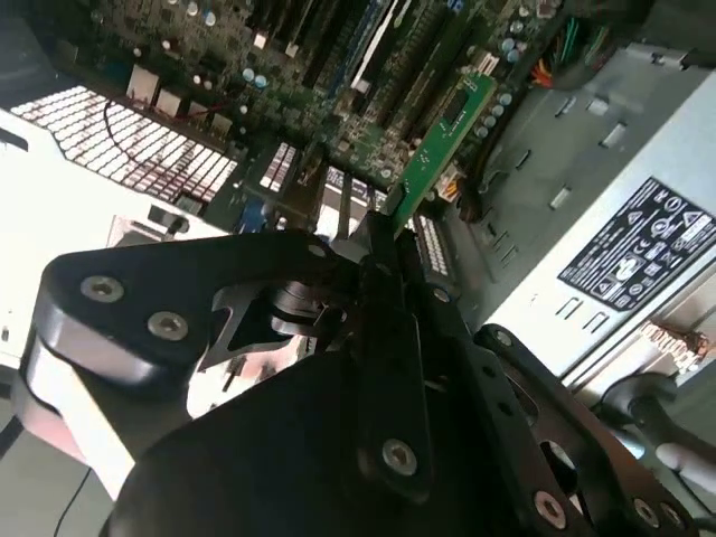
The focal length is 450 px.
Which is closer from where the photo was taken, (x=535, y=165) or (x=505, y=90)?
(x=535, y=165)

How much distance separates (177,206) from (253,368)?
311mm

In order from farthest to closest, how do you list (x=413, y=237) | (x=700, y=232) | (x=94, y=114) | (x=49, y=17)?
1. (x=49, y=17)
2. (x=94, y=114)
3. (x=700, y=232)
4. (x=413, y=237)

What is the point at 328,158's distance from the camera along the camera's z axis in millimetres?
348

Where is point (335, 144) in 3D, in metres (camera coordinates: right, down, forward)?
(-0.016, -0.093, 0.344)

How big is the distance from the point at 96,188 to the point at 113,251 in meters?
0.145

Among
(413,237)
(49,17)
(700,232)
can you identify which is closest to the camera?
(413,237)

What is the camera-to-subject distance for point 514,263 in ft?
0.814

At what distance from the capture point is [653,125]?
0.195 metres

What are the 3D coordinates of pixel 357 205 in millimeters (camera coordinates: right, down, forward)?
(1, -42, 313)

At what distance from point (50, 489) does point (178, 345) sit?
74.55 inches

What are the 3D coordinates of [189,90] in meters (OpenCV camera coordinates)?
(-0.120, -0.126, 0.318)

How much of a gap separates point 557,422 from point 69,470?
1804mm

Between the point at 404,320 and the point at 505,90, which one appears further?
the point at 505,90

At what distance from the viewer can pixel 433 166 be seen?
159 mm

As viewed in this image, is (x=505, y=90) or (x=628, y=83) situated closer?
(x=628, y=83)

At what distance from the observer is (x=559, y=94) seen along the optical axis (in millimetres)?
278

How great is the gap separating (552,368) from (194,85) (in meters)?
0.307

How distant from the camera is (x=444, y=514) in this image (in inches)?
2.65

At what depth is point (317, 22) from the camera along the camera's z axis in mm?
298

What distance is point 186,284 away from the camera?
85 millimetres

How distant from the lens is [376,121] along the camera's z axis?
333 mm

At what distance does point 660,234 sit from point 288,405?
0.218m
